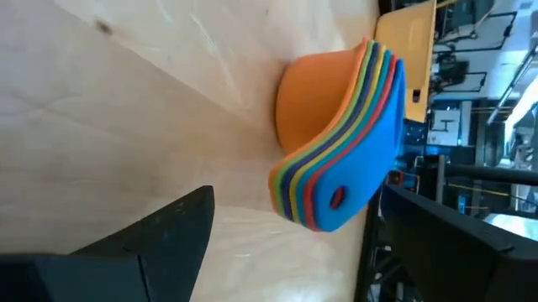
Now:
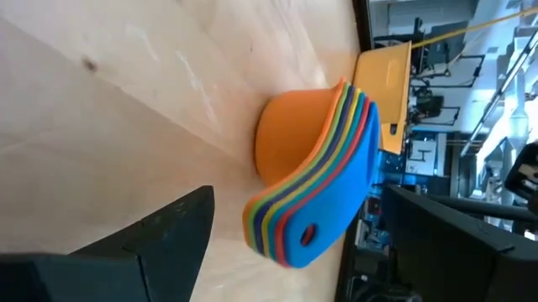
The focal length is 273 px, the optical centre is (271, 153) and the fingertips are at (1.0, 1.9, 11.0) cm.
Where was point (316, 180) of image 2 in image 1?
[343, 142]
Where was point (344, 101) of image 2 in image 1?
[369, 59]
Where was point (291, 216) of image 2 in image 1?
[319, 179]
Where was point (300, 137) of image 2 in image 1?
[323, 101]
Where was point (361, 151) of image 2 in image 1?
[389, 111]
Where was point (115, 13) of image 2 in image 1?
out of view
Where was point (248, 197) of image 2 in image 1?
[271, 165]
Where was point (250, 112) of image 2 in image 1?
[268, 79]
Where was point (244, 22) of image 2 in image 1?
out of view
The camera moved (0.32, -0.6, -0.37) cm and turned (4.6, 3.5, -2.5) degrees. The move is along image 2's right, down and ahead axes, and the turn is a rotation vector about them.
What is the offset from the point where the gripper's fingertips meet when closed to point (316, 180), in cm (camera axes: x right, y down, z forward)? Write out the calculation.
Match in image 1: (343, 142)
Lens distortion: small
Without the rotation = (343, 142) rotated by (-4.6, -3.5, 2.5) degrees = (325, 167)
Disparity in y = 167 - 180 = -13 px
Pixels from centre = 167 - 153 = 14 px
Depth = (focal length × move down - pixels from centre × move ahead) / disparity = (273 × (-0.6) - 14 × (-0.37)) / (-13) = (-163.8 - (-5.18)) / (-13) = -158.62 / (-13) = 12.2 cm
Right of the camera = (x - centre x) × depth / focal length = (316 - 271) × 12.2 / 273 = 2.0 cm
Down from the camera = (y - centre y) × depth / focal length = (180 - 153) × 12.2 / 273 = 1.2 cm
From the fingertips = (right, down, depth) - fingertips = (2.0, 1.2, 12.2) - (1.0, 1.9, 11.0) = (1.0, -0.7, 1.2) cm
Between the fingers? maybe
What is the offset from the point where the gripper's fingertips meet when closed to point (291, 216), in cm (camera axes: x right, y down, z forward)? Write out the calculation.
Match in image 1: (319, 179)
Lens distortion: small
Without the rotation = (319, 179) rotated by (-4.6, -3.5, 2.5) degrees = (301, 203)
Disparity in y = 203 - 216 = -13 px
Pixels from centre = 203 - 153 = 50 px
Depth = (focal length × move down - pixels from centre × move ahead) / disparity = (273 × (-0.6) - 50 × (-0.37)) / (-13) = (-163.8 - (-18.5)) / (-13) = -145.3 / (-13) = 11.2 cm
Right of the camera = (x - centre x) × depth / focal length = (291 - 271) × 11.2 / 273 = 0.8 cm
Down from the camera = (y - centre y) × depth / focal length = (216 - 153) × 11.2 / 273 = 2.6 cm
From the fingertips = (right, down, depth) - fingertips = (0.8, 2.6, 11.2) - (1.0, 1.9, 11.0) = (-0.2, 0.7, 0.2) cm
Between the fingers? yes
